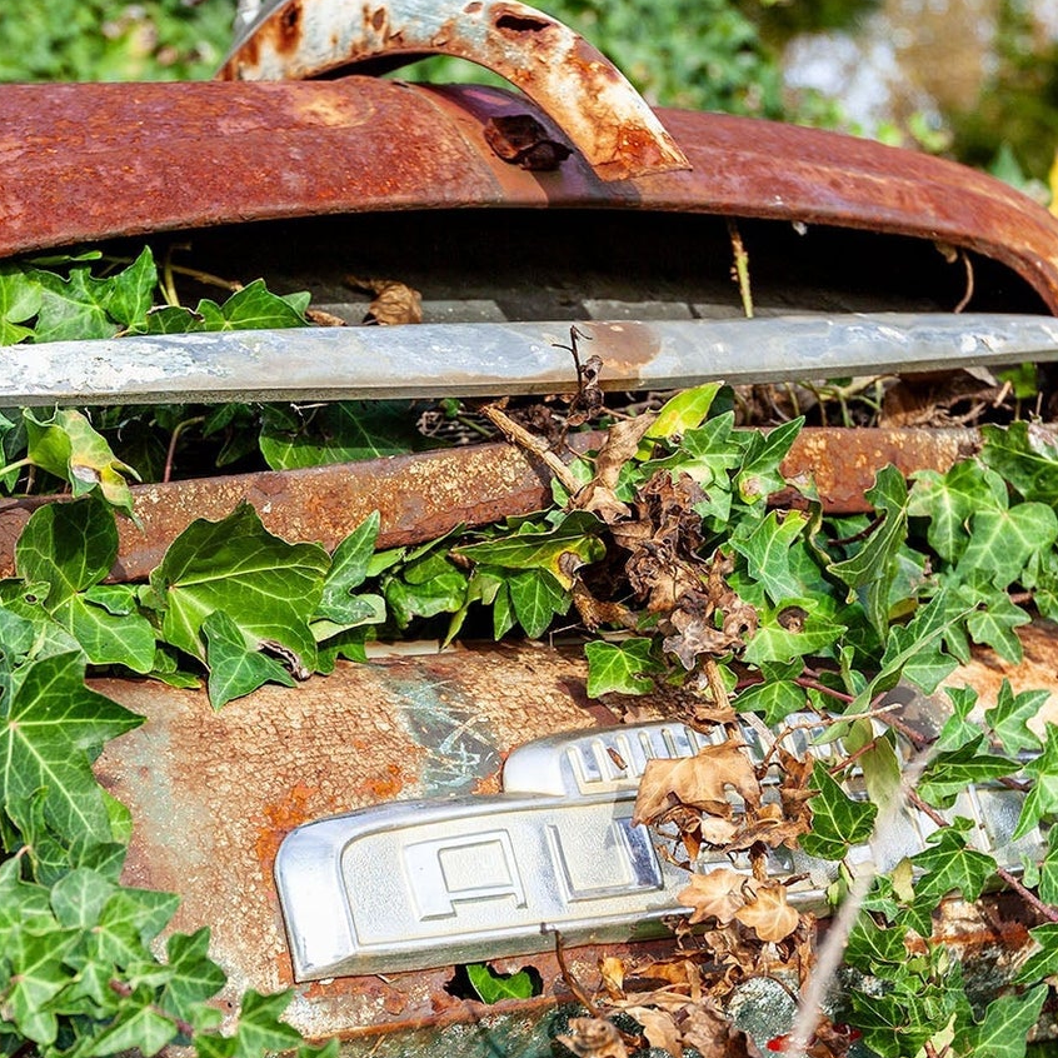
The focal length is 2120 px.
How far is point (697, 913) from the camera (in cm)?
95.3
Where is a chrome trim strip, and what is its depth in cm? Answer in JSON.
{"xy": [519, 357], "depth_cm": 104.0}
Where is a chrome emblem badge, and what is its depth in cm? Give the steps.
Pixel: (513, 861)
Endpoints: (279, 903), (1012, 794)
Size in the image = √((1012 - 279)² + (903 - 794)²) = 741 px
Physical size ≈ 32.9 cm
Distance from the camera = focal length × physical size / size in the image = 2120 × 32.9 / 741 = 94.1 cm
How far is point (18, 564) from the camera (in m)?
0.966
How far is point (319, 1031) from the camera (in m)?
0.904
